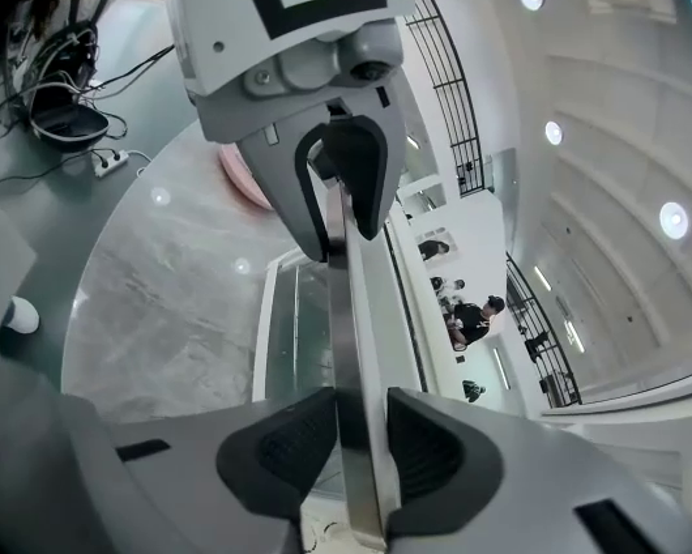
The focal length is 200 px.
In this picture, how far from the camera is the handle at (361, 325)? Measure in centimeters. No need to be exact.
~11 cm
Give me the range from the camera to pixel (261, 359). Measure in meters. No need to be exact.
~0.26 m
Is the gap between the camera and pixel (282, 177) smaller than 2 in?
no
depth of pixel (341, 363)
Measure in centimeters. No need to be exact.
~10 cm
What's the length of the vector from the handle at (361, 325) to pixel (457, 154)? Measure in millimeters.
~5728 mm
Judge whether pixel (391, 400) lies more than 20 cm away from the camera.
no
